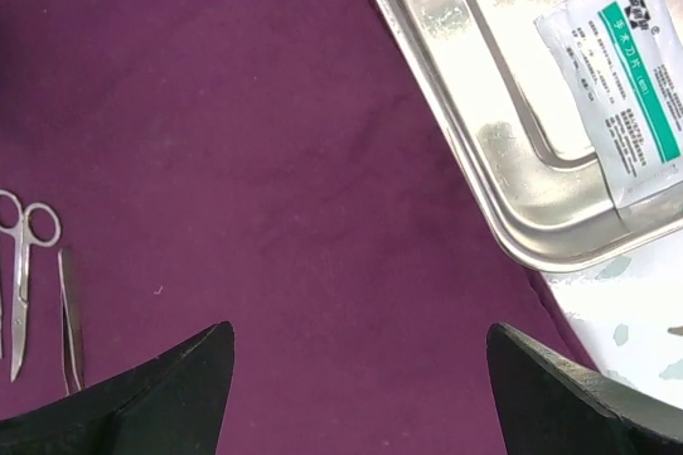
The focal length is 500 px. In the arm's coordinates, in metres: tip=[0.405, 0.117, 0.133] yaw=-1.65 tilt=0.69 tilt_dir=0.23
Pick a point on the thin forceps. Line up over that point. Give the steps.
Thin forceps: at (68, 319)
Where the gripper would land: (415, 262)
Gap right in the picture ~ -0.227 m
Gap up in the picture ~ -0.049 m
Picture right, in the arm's axes = (cos(yaw), sin(yaw)) = (cos(-1.65), sin(-1.65)) = (-0.079, -0.997)
Picture up, in the arm's axes = (-sin(yaw), cos(yaw)) = (0.997, -0.079)
Move = gap right * picture right + gap up * picture up = -0.227 * (-0.079, -0.997) + (-0.049) * (0.997, -0.079) = (-0.031, 0.230) m
New position = tip + move = (0.405, 0.117) + (-0.031, 0.230) = (0.374, 0.347) m
Distance to move = sqrt((-0.031)**2 + 0.230**2) = 0.232 m
Lined up before the move (within 0.02 m)? 0.232 >= 0.02, so no
